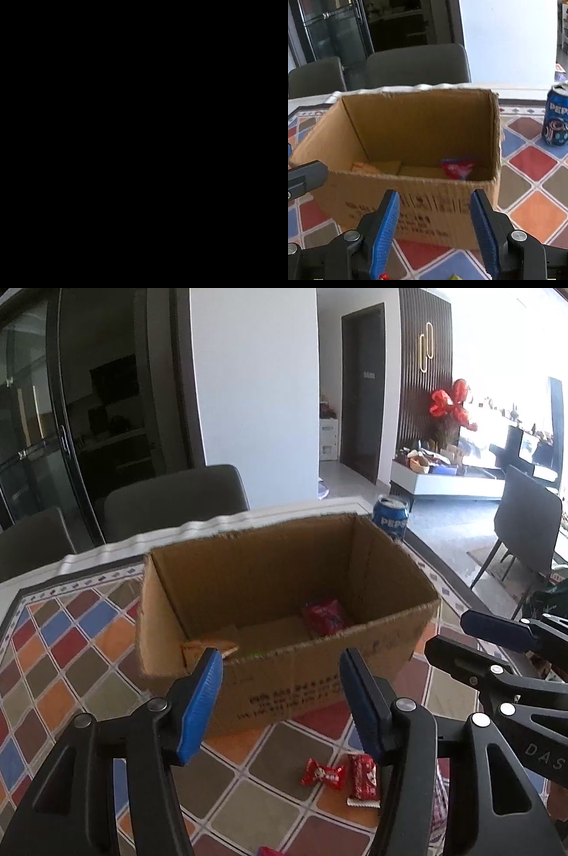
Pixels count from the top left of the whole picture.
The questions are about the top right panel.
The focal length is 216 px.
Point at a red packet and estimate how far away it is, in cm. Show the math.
Location: (458, 169)
Edge pixels: (441, 168), (472, 171)
Apparent span = √((472 - 441)² + (171 - 168)²) = 31 px
True span ≈ 4.5 cm
Distance = focal length · true span / apparent span = 216 · 4.5 / 31 = 31.4 cm
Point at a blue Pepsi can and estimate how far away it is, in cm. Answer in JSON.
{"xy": [561, 120], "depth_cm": 32.6}
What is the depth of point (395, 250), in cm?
26.2
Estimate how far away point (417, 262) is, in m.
0.244
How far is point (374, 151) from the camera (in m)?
0.374
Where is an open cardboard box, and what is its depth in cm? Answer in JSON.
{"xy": [428, 211], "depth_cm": 19.0}
